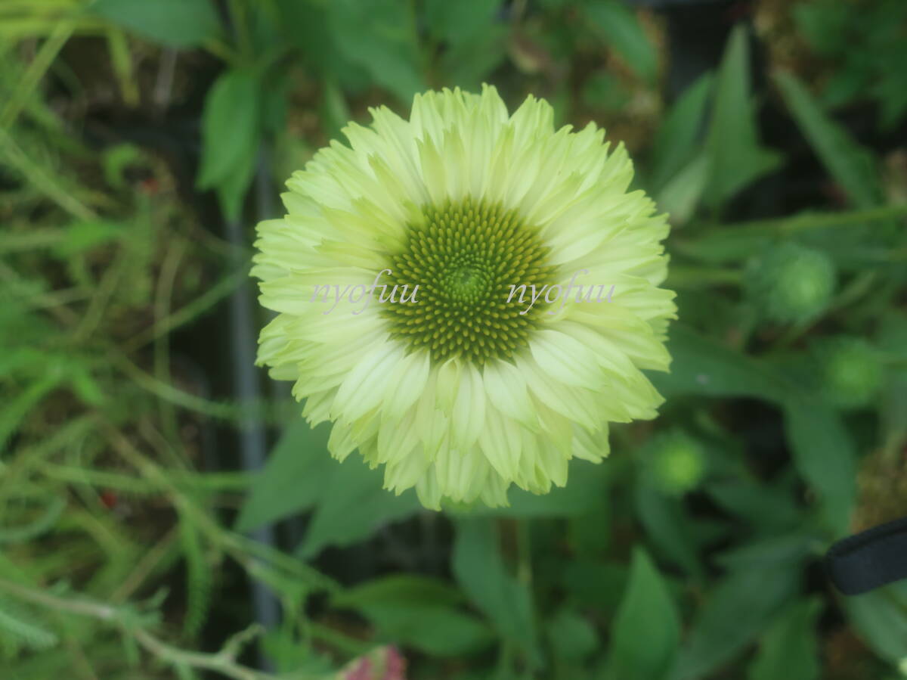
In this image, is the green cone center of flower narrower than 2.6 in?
yep
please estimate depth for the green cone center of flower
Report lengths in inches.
about 7 in
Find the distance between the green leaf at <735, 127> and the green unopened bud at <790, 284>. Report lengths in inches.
about 2 in
